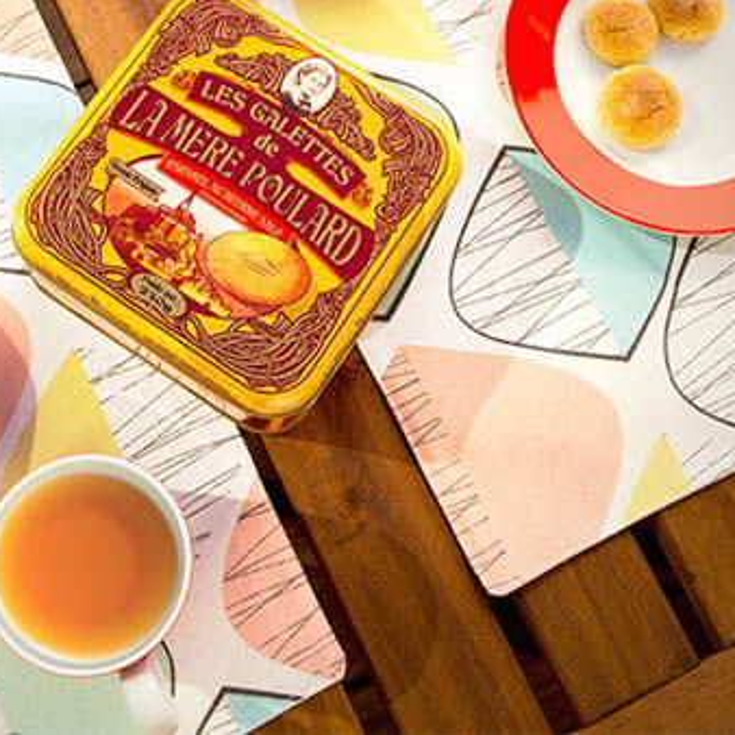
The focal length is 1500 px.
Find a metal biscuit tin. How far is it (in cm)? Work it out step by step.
Location: (235, 203)
Endpoints: (92, 320), (379, 85)
Span in pixels = √((379 - 92)² + (320 - 85)²) = 371 px
Real span ≈ 16.1 cm
Distance from the camera = focal length × real span / span in pixels = 1500 × 16.1 / 371 = 65.1 cm
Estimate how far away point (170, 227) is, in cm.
64.5
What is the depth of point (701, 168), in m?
0.717
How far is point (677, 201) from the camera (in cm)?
70.7
